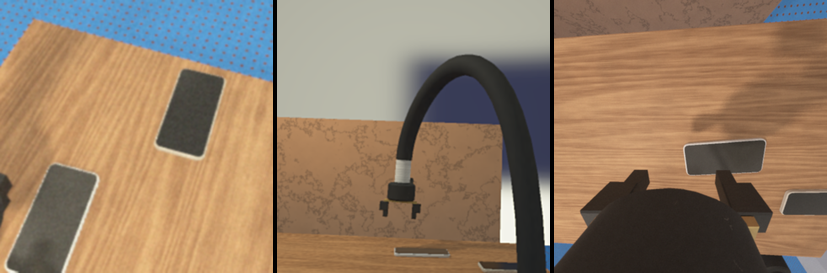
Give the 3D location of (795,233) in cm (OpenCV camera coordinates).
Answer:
(27.7, 25.6, 25.9)

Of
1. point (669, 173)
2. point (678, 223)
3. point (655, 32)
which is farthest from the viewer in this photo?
point (669, 173)

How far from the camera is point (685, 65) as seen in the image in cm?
14.7

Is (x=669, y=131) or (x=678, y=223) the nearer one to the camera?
(x=678, y=223)

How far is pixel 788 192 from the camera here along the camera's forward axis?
209 mm

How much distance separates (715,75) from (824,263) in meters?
1.498

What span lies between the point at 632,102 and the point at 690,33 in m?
0.135

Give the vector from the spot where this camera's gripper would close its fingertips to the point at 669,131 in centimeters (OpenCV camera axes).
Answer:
(-3.1, -5.0, 8.1)

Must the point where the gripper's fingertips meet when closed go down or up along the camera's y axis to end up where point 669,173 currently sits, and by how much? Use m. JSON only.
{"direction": "down", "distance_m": 0.041}

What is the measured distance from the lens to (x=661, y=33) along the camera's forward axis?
0.448ft

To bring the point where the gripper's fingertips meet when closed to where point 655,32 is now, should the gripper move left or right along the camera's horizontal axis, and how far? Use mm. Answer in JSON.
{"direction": "left", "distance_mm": 40}

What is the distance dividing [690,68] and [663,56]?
0.042m

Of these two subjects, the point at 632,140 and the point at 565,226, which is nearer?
the point at 632,140

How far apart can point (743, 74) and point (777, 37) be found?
5.7 cm

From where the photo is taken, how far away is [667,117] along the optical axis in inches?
6.88

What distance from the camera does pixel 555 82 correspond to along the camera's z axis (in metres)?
0.165

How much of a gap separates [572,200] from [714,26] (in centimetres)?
48.9

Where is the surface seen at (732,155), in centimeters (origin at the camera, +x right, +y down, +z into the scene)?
(7.9, 3.6, 18.4)

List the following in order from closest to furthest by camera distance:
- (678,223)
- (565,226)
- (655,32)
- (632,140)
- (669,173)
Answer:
(678,223), (655,32), (632,140), (669,173), (565,226)

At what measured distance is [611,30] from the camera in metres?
0.565

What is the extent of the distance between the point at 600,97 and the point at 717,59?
0.202 meters

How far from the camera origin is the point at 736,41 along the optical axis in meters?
0.135

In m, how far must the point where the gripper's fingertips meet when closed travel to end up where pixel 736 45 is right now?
0.186

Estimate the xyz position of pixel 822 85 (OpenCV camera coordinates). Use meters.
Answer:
(0.198, -0.077, 0.147)

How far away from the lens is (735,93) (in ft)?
0.514

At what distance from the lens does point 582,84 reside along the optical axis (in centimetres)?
16.4

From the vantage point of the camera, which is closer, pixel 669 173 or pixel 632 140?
pixel 632 140
